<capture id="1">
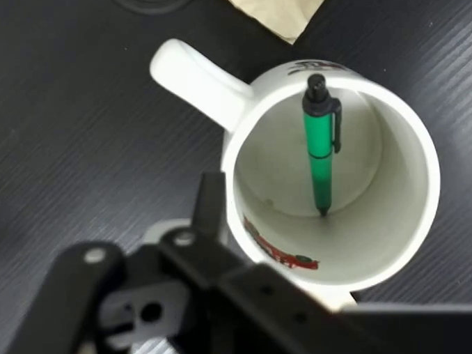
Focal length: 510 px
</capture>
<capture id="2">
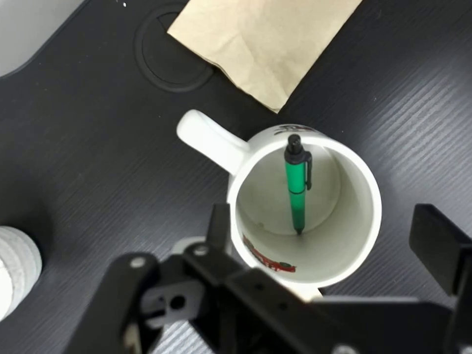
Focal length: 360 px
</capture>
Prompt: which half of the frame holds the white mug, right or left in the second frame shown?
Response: Right.

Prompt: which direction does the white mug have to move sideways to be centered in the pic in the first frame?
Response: Left.

